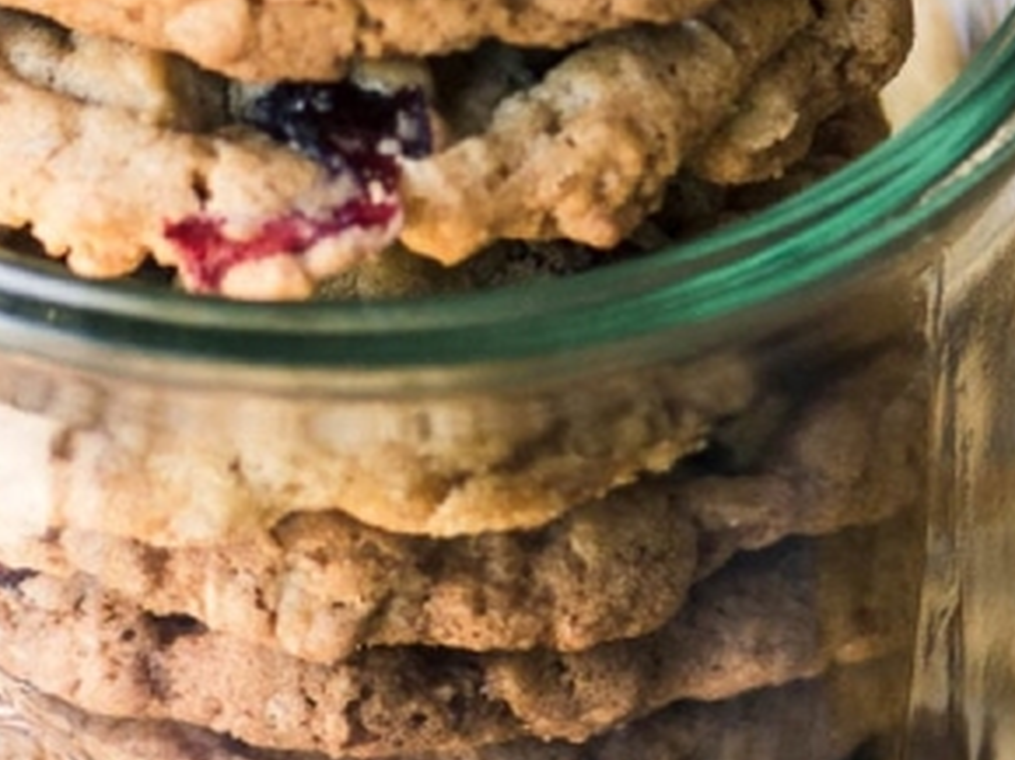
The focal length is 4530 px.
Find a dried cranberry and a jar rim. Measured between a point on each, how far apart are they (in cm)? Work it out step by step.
Dried cranberry: at (271, 236), depth ≈ 25.6 cm
Jar rim: at (302, 334), depth ≈ 25.3 cm
Offset across the image ≈ 0.6 cm
Depth offset = 25.6 - 25.3 = 0.3 cm
Straight-line distance = √(offset across the image² + depth offset²) = √(0.6² + 0.3²) = 0.7 cm
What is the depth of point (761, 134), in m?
0.267
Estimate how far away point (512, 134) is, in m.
0.260
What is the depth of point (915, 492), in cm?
28.4
